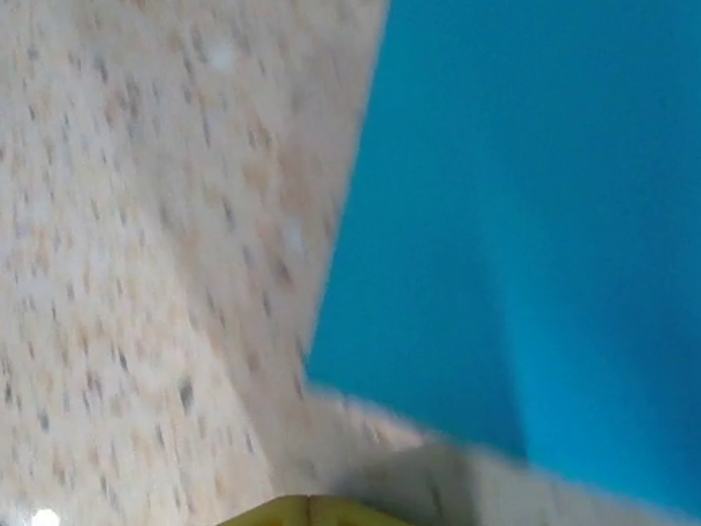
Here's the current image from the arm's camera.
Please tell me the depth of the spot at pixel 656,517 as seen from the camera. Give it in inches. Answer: 2.7
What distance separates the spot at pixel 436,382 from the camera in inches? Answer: 3.2
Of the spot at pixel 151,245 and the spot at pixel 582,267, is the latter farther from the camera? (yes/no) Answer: No
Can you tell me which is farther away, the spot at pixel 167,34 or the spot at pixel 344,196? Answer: spot at pixel 167,34
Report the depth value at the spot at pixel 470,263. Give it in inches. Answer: 3.2
